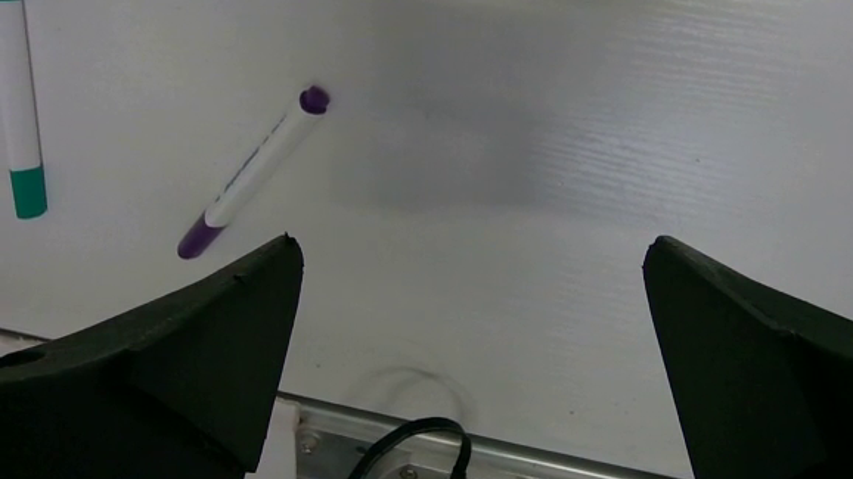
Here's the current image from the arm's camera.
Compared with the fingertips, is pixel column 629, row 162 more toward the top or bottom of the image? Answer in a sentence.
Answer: Pixel column 629, row 162 is nearer the top of the image than the fingertips.
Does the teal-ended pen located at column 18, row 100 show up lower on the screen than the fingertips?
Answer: No.
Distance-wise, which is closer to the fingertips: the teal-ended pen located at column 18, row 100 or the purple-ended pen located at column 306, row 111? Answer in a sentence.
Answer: In the comparison of the teal-ended pen located at column 18, row 100 and the purple-ended pen located at column 306, row 111, the gripper's nearest is the purple-ended pen.
